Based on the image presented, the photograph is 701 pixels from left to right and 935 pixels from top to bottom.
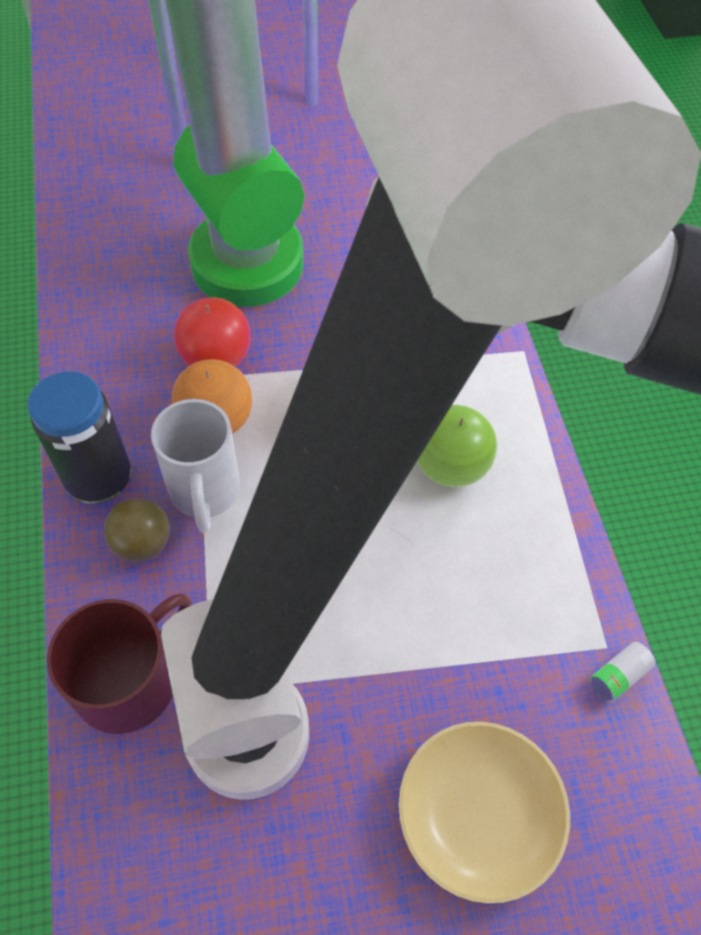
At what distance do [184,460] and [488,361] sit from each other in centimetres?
33.0

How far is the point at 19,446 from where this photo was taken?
1.945 metres

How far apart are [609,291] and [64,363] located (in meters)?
0.629

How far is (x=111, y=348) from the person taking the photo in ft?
3.005

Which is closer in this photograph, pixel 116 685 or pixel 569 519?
pixel 116 685

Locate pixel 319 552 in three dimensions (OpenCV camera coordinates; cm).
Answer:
(-1.4, 3.8, 39.1)

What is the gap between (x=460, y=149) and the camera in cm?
21.2

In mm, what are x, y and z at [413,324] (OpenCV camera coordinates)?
(20, -45, 277)

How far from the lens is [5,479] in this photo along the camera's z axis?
1902 mm

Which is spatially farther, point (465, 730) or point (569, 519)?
point (569, 519)

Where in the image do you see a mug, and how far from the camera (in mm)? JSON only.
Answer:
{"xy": [195, 442], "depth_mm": 823}

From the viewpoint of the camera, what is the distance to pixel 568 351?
2.120m

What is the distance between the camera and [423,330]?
0.277 m

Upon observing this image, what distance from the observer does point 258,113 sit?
2.568 feet

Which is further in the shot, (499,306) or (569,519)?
(569,519)

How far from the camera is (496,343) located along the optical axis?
3.055 ft

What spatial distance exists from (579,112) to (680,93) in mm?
2803

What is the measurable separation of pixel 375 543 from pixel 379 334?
53.5cm
